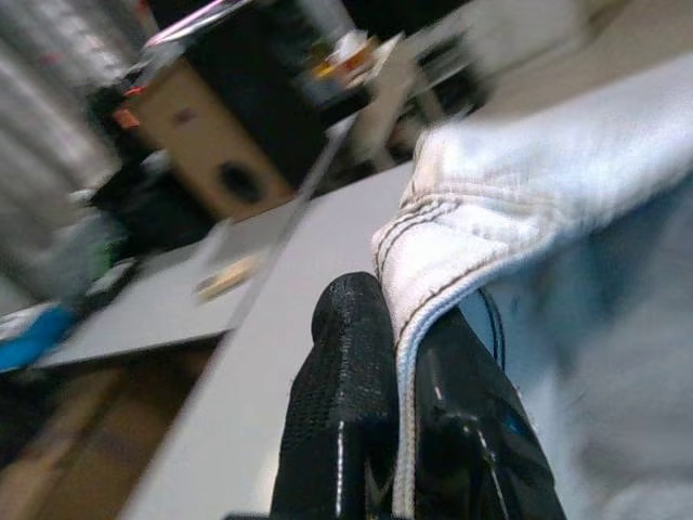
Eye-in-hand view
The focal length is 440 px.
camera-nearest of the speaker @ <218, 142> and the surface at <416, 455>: surface at <416, 455>
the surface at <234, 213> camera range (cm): 100.4
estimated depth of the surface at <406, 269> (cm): 7.8
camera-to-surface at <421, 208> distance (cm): 9.9
